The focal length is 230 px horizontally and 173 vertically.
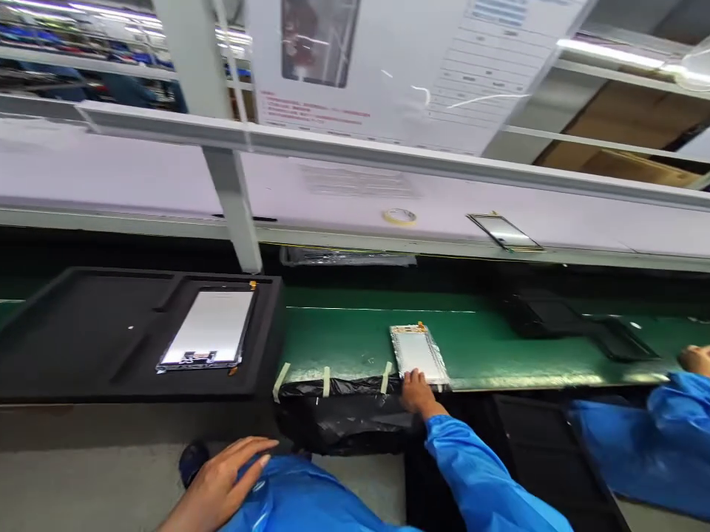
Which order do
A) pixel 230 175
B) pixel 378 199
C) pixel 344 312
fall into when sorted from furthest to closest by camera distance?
pixel 344 312 → pixel 378 199 → pixel 230 175

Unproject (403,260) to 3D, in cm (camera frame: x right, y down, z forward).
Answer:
(21.8, -3.2, 104.1)

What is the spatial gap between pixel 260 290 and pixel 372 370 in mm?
495

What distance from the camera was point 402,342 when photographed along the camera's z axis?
794 millimetres

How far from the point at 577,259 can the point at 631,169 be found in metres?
2.227

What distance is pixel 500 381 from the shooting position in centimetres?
78.5

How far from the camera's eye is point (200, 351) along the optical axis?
1342 millimetres

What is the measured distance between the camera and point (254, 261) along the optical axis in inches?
20.71

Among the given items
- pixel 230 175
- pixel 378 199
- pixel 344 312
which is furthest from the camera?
pixel 344 312

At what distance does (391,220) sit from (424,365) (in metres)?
0.601

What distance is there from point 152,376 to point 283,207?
0.542 meters

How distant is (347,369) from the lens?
2.358ft

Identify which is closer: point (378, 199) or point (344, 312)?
point (378, 199)

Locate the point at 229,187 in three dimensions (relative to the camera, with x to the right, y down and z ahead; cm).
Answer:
(-19.9, -16.4, 35.2)

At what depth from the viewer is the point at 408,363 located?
0.739 metres

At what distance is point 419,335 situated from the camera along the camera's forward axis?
83.2cm

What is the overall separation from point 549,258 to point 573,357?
2.120 feet

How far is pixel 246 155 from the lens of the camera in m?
0.607

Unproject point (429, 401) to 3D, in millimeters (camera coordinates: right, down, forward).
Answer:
(171, 418, 553)

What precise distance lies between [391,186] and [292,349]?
78.7 centimetres

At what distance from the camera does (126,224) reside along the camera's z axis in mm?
498
